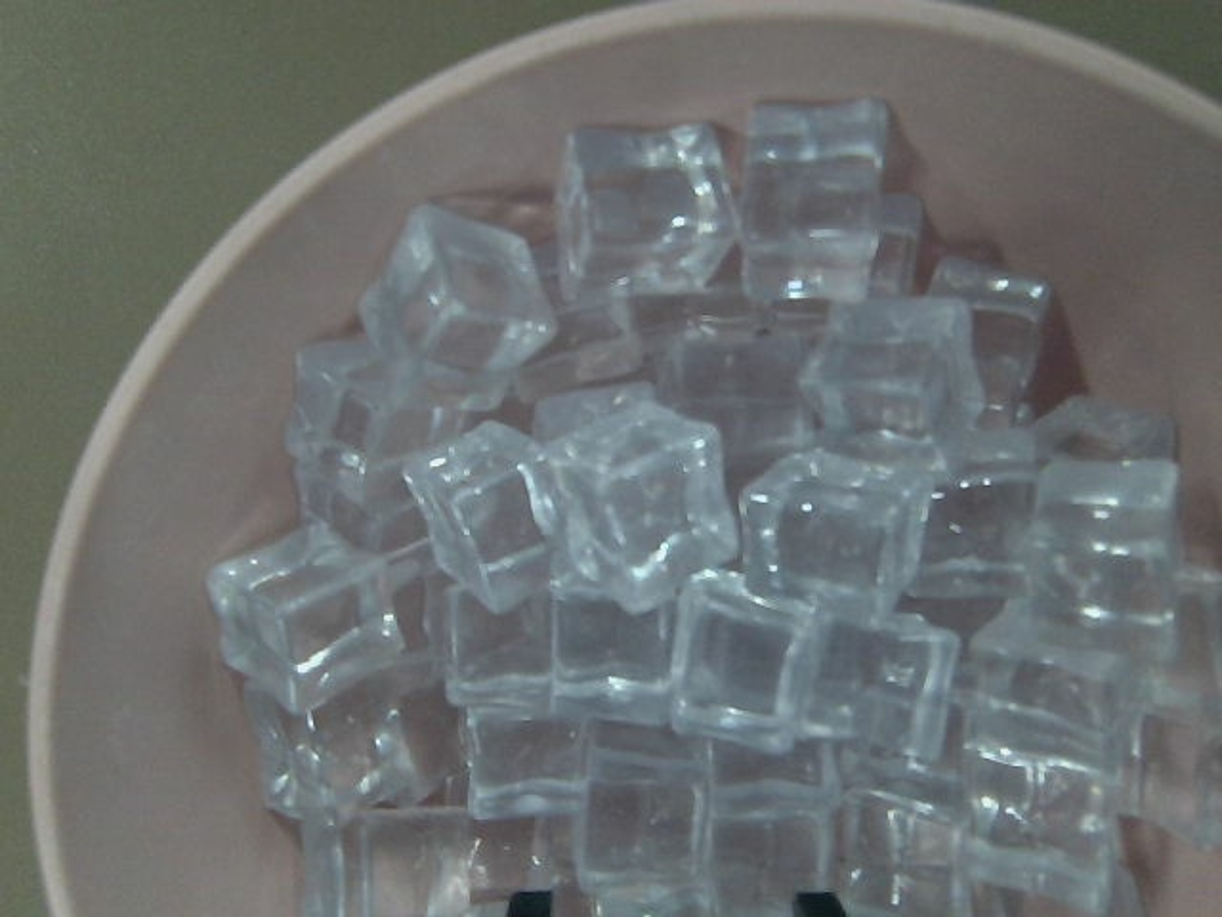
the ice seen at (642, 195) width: 3 cm
